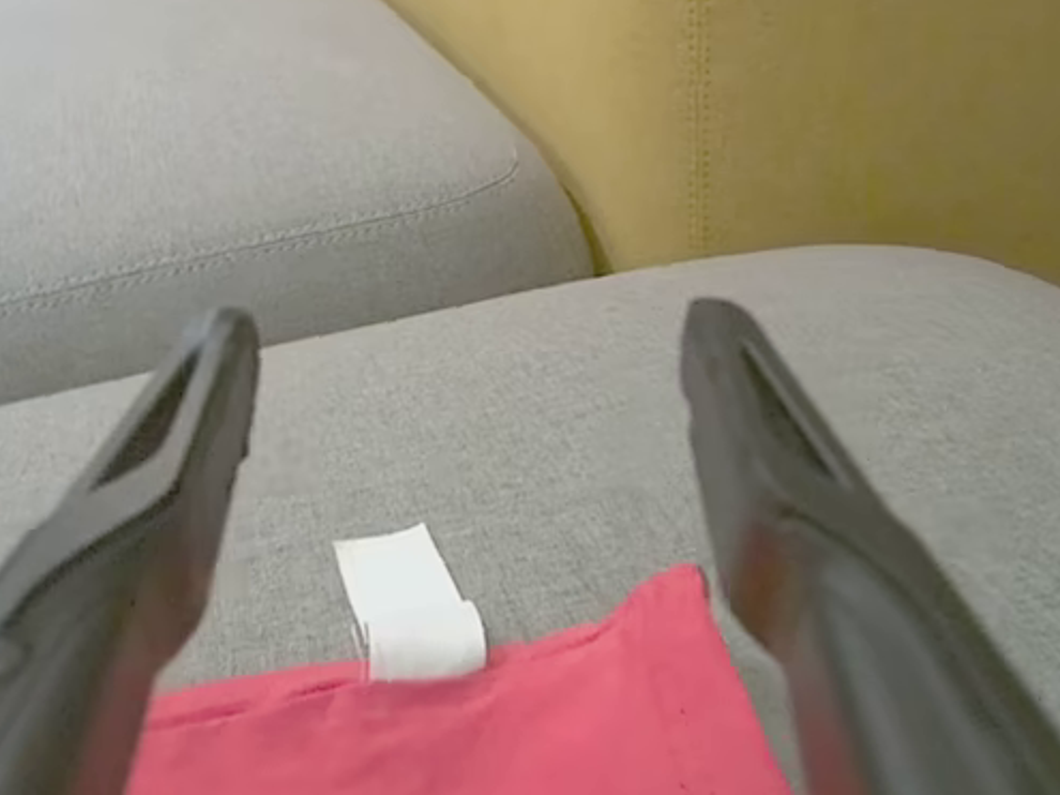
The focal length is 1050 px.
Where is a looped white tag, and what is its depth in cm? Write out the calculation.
Location: (422, 626)
Edge pixels: (356, 620), (459, 591)
Apparent size = sqrt((459 - 356)^2 + (620 - 591)^2) = 107 px
Real size ≈ 2.5 cm
Depth = focal length * real size / apparent size = 1050 * 2.5 / 107 = 24.5 cm
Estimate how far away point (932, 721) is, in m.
0.07
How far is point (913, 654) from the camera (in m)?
0.07
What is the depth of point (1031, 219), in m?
0.56
